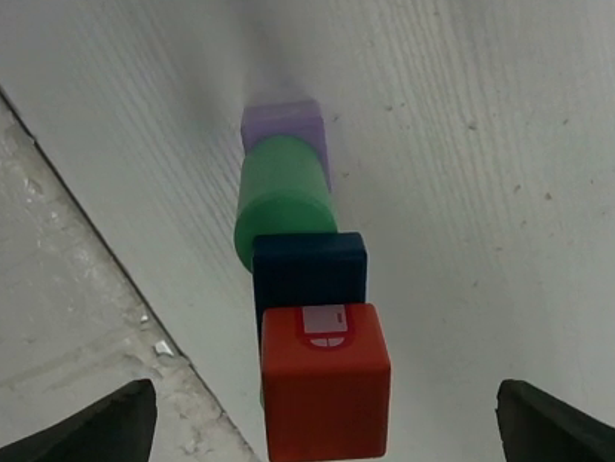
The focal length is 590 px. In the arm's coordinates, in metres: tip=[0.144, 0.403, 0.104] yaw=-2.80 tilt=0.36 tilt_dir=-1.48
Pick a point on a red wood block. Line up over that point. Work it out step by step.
Red wood block: at (327, 366)
Spot straight below the gripper: (331, 378)
Gap right in the image: about -0.001 m
Gap up in the image: about 0.011 m
Image right, in the arm's axes = (cos(yaw), sin(yaw)) = (cos(-2.80), sin(-2.80)) = (-0.942, -0.335)
Image up, in the arm's axes = (-sin(yaw), cos(yaw)) = (0.335, -0.942)
Move = gap right * image right + gap up * image up = -0.001 * (-0.942, -0.335) + 0.011 * (0.335, -0.942) = (0.005, -0.010) m
New position = tip + move = (0.144, 0.403) + (0.005, -0.010) = (0.149, 0.393) m
Length of the move = sqrt(0.005^2 + (-0.010)^2) = 0.011 m
Lined up before the move (within 0.02 m)? 0.011 < 0.02, so yes
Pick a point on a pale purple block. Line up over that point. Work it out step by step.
Pale purple block: at (297, 119)
Spot straight below the gripper: (331, 378)
Gap right in the image: about -0.004 m
Gap up in the image: about 0.043 m
Image right, in the arm's axes = (cos(yaw), sin(yaw)) = (cos(-2.80), sin(-2.80)) = (-0.942, -0.335)
Image up, in the arm's axes = (-sin(yaw), cos(yaw)) = (0.335, -0.942)
Move = gap right * image right + gap up * image up = -0.004 * (-0.942, -0.335) + 0.043 * (0.335, -0.942) = (0.018, -0.039) m
New position = tip + move = (0.144, 0.403) + (0.018, -0.039) = (0.162, 0.364) m
Length of the move = sqrt(0.018^2 + (-0.039)^2) = 0.043 m
Lined up before the move (within 0.02 m)? 0.043 >= 0.02, so no
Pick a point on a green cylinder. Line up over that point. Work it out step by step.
Green cylinder: at (284, 187)
Spot straight below the gripper: (331, 378)
Gap right in the image: about -0.010 m
Gap up in the image: about 0.038 m
Image right, in the arm's axes = (cos(yaw), sin(yaw)) = (cos(-2.80), sin(-2.80)) = (-0.942, -0.335)
Image up, in the arm's axes = (-sin(yaw), cos(yaw)) = (0.335, -0.942)
Move = gap right * image right + gap up * image up = -0.010 * (-0.942, -0.335) + 0.038 * (0.335, -0.942) = (0.022, -0.032) m
New position = tip + move = (0.144, 0.403) + (0.022, -0.032) = (0.166, 0.371) m
Length of the move = sqrt(0.022^2 + (-0.032)^2) = 0.039 m
Lined up before the move (within 0.02 m)? 0.039 >= 0.02, so no
